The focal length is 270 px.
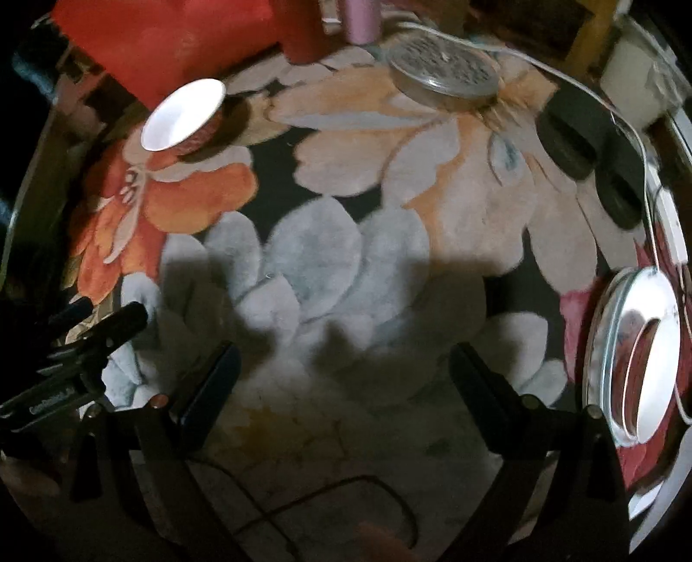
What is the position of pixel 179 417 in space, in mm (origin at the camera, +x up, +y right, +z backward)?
(-44, -49, -61)

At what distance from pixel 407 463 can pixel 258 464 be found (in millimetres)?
127

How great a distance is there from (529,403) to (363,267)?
162 millimetres

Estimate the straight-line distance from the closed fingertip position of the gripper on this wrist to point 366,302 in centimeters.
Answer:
8.1

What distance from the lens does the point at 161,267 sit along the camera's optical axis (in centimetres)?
23.1

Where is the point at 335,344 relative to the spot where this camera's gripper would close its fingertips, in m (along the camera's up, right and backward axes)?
(-0.017, -0.006, -0.072)

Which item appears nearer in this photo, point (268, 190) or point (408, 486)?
point (408, 486)

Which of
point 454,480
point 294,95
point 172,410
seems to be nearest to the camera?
point 172,410

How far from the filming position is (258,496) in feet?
0.567

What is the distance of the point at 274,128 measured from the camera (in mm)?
255

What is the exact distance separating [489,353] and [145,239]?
0.366 metres

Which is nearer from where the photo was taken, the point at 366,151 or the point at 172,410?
the point at 172,410

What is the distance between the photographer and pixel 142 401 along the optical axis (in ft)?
0.660

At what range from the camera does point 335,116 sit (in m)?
0.251

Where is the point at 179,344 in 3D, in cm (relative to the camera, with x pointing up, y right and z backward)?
(-6.6, -15.3, -21.2)

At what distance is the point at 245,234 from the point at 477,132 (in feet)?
0.875

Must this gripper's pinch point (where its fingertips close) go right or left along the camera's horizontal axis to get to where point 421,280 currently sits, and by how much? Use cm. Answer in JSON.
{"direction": "right", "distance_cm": 6.3}

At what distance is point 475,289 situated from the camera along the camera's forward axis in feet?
0.654

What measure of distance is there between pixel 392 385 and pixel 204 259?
200mm

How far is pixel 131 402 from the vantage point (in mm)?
201

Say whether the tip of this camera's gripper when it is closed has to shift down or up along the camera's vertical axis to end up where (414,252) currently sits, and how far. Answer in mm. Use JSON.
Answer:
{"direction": "up", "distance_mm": 55}

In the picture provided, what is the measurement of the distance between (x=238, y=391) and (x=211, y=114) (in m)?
0.267

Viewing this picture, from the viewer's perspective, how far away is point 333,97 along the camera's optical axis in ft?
0.849

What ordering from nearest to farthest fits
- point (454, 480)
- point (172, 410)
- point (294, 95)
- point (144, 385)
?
point (172, 410)
point (454, 480)
point (144, 385)
point (294, 95)

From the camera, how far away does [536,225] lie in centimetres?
20.6

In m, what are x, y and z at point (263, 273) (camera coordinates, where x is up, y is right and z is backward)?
(0.002, -0.067, -0.219)

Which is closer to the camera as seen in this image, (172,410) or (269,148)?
(172,410)
